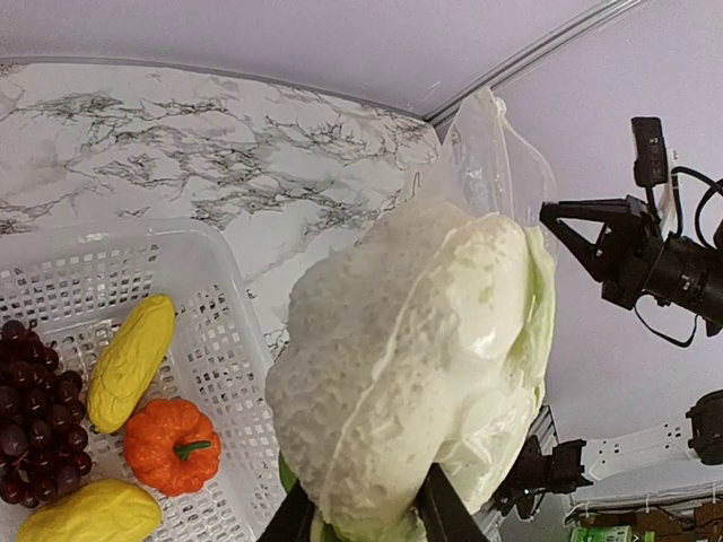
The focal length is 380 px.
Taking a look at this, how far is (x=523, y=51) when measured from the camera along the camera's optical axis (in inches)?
26.31

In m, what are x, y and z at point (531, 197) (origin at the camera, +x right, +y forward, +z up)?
(0.141, 0.304, 0.070)

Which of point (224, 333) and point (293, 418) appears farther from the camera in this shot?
point (224, 333)

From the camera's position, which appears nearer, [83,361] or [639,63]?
[83,361]

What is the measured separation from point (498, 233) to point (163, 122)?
0.436m

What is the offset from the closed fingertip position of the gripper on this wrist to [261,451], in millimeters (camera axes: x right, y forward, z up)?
(-85, 177, -82)

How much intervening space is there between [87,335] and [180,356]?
8.8 cm

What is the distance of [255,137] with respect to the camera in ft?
1.532

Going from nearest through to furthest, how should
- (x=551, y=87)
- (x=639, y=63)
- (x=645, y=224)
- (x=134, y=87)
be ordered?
(x=645, y=224) → (x=134, y=87) → (x=639, y=63) → (x=551, y=87)

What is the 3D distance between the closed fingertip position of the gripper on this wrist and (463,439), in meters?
0.031

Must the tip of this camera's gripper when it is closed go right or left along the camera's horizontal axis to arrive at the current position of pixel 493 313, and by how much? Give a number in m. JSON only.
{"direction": "right", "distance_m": 0.024}

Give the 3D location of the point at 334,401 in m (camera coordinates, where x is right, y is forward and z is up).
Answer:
(-0.006, 0.068, -0.023)

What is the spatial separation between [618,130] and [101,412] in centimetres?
87.6

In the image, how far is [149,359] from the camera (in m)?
0.257

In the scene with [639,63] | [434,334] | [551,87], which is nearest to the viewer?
[434,334]

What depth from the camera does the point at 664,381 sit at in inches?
23.54

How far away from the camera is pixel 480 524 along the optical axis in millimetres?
505

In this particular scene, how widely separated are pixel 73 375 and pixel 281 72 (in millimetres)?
518

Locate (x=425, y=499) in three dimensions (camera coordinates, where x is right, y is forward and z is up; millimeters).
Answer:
(11, 67, -44)

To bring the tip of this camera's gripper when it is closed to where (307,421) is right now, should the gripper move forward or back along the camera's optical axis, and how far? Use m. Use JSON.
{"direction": "back", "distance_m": 0.023}

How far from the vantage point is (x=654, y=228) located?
245 millimetres

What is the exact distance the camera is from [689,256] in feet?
0.767

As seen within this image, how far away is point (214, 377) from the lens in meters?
0.292

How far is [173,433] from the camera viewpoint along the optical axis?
241 mm

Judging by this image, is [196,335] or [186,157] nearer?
[196,335]

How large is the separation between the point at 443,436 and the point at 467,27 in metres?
0.703

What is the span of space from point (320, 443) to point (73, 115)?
1.439ft
